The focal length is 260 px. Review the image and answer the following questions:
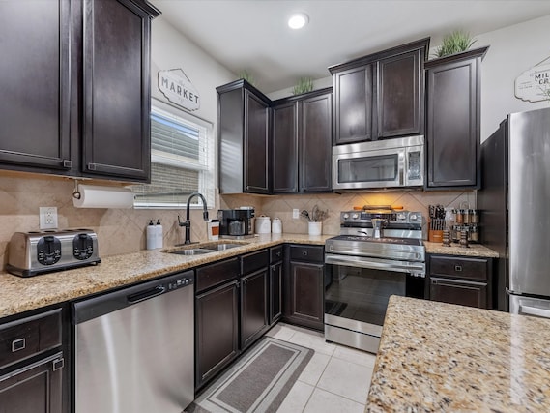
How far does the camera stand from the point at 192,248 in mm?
2292

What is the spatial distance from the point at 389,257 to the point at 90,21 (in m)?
2.61

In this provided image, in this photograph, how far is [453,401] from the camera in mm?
467

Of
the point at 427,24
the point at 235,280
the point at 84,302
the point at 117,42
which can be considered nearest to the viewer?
the point at 84,302

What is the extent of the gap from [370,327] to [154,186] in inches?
88.3

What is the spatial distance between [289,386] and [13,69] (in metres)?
2.40

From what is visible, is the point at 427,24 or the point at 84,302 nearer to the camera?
the point at 84,302

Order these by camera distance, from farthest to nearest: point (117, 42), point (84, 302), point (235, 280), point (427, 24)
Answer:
1. point (427, 24)
2. point (235, 280)
3. point (117, 42)
4. point (84, 302)

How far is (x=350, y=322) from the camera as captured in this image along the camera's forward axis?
239 centimetres

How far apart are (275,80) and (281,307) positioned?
2.75 meters

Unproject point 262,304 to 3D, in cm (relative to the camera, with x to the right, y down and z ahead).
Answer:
(-12, 90, 240)

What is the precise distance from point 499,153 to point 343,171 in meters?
1.21

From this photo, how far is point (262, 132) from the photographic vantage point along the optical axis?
311 centimetres

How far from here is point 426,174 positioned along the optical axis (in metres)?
2.48

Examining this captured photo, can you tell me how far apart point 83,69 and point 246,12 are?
1445 millimetres

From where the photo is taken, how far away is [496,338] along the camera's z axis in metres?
0.71

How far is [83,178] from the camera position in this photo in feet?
4.58

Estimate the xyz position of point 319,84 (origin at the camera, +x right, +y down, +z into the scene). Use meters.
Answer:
(0.56, -1.56, 3.36)

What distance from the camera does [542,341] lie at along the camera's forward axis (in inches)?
27.4

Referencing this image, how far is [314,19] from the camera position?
2285mm

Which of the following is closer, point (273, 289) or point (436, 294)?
point (436, 294)

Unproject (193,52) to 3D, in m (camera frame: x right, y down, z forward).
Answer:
(-0.82, -1.54, 2.57)
